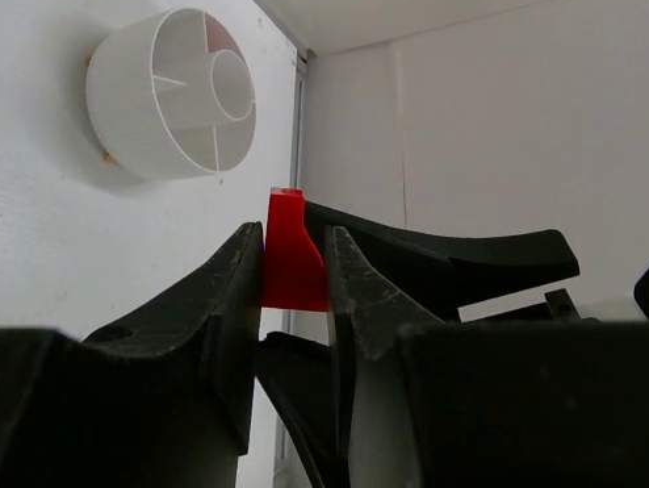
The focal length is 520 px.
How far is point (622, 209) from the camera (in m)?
0.640
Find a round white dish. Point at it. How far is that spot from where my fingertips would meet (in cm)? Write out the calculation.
Where the fingertips would meet: pixel (292, 235), depth ≈ 14.9 cm
Round white dish: pixel (125, 107), depth ≈ 40.7 cm
Ahead = object depth - fingertip depth = 40.7 - 14.9 = 25.8 cm
Right of the fingertips ≈ -14.3 cm
Down from the fingertips ≈ -7.4 cm
Distance = √(ahead² + right² + down²) = √(25.8² + (-14.3)² + (-7.4)²) = 30.4 cm
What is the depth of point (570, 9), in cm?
75.0
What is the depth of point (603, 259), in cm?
63.2
